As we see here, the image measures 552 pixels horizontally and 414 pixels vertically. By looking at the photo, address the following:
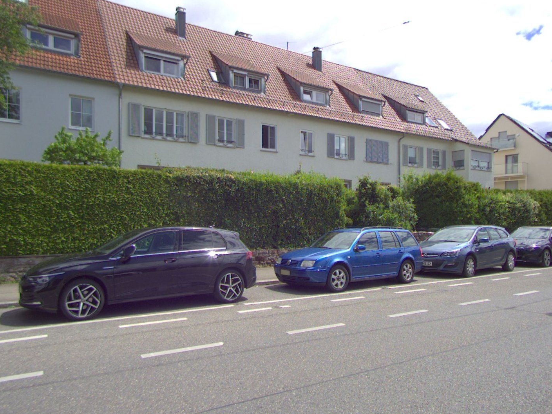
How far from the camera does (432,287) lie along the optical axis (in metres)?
9.10

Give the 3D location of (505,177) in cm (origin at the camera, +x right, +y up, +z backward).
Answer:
(2455, 301, -4276)

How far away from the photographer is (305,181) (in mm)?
13658

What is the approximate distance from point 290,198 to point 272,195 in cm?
71

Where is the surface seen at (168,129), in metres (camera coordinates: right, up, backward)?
(-6.51, 4.51, -23.12)

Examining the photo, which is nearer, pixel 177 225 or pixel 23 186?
pixel 23 186

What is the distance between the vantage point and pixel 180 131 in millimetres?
20044

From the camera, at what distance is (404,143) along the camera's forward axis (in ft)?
96.5

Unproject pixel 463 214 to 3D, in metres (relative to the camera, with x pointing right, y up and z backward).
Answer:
(8.81, -0.33, -18.63)

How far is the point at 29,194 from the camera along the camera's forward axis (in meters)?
8.92

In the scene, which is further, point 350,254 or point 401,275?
point 401,275

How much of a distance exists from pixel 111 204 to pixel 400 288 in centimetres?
749

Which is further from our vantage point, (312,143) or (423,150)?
(423,150)

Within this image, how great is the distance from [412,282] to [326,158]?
1616 centimetres

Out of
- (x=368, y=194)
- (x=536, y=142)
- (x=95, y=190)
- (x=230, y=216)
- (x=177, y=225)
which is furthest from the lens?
(x=536, y=142)

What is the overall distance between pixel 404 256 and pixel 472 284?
1.79 metres

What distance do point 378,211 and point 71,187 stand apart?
43.1ft

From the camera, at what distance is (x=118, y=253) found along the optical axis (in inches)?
243

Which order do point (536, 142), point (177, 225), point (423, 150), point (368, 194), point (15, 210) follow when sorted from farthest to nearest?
point (536, 142)
point (423, 150)
point (368, 194)
point (177, 225)
point (15, 210)

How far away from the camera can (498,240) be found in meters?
13.0

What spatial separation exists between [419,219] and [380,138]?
10.1 metres

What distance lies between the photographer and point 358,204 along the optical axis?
1894 centimetres

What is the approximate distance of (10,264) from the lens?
8567 millimetres
